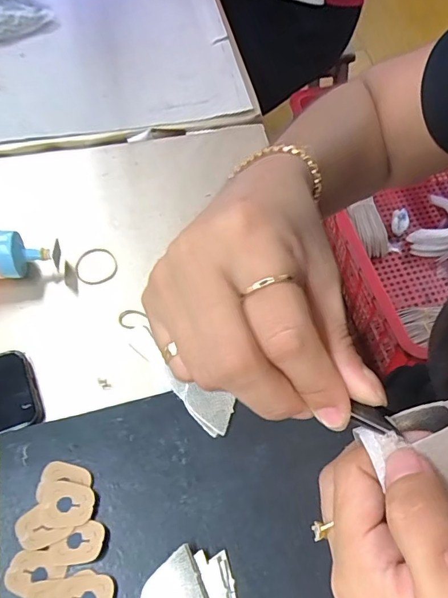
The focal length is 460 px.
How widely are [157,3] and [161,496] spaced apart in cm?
73.0

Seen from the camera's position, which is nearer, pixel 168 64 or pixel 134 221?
pixel 134 221

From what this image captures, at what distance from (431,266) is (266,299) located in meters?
0.867

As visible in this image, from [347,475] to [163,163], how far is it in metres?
0.512

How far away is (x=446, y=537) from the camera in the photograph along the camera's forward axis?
4.67 inches

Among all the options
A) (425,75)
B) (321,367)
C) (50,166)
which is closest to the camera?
(321,367)

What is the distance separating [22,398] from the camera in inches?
16.34

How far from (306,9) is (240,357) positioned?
36.11 inches

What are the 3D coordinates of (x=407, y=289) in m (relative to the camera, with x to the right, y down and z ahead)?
(0.366, -0.011, 0.888)

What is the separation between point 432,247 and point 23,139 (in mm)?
734

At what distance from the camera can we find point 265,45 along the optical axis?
87.9 centimetres

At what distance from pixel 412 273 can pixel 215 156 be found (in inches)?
19.96

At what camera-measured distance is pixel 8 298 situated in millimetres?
491

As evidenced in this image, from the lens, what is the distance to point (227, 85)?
2.186 ft

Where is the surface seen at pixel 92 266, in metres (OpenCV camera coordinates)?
(-0.134, -0.027, 0.509)

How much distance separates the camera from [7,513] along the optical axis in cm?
34.8

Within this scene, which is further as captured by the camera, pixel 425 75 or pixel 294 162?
pixel 425 75

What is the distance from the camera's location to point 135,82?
0.682 metres

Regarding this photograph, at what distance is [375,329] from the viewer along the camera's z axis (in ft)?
2.470

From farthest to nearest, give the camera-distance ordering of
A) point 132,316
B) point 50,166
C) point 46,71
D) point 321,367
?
point 46,71
point 50,166
point 132,316
point 321,367

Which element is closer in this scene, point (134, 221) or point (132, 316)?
point (132, 316)

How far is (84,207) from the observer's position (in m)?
0.568

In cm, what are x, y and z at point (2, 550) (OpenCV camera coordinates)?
(-16.3, 18.9, 33.2)
